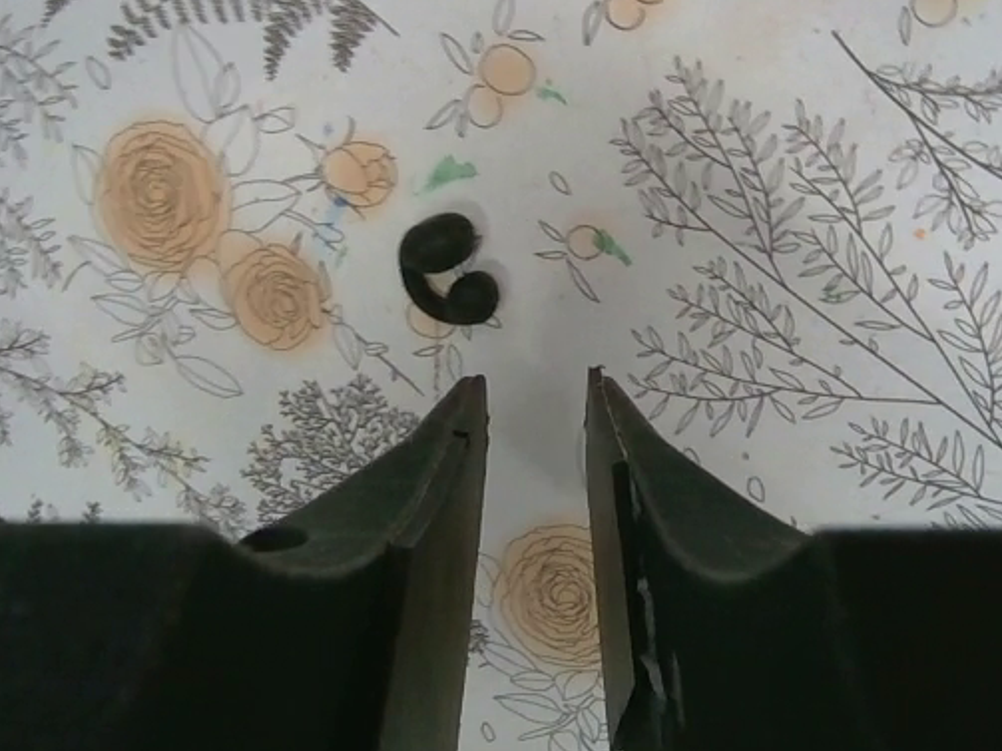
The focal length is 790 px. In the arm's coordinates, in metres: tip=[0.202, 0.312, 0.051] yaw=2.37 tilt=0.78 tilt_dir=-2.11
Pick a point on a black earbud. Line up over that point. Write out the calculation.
Black earbud: at (437, 244)
Spot straight below the gripper: (572, 357)
Offset right in the picture ≈ -0.031 m
Offset up in the picture ≈ 0.027 m
Picture right, in the arm's axes = (cos(yaw), sin(yaw)) = (cos(2.37), sin(2.37)) = (-0.717, 0.697)
Picture up, in the arm's axes = (-sin(yaw), cos(yaw)) = (-0.697, -0.717)
Move = offset right · picture right + offset up · picture up = -0.031 · (-0.717, 0.697) + 0.027 · (-0.697, -0.717) = (0.003, -0.041) m
Target = tip + move = (0.202, 0.312) + (0.003, -0.041) = (0.205, 0.271) m
Length of the move = √(0.003² + (-0.041)²) = 0.041 m
Lined up before moving (within 0.02 m)? 0.041 ≥ 0.02, so no
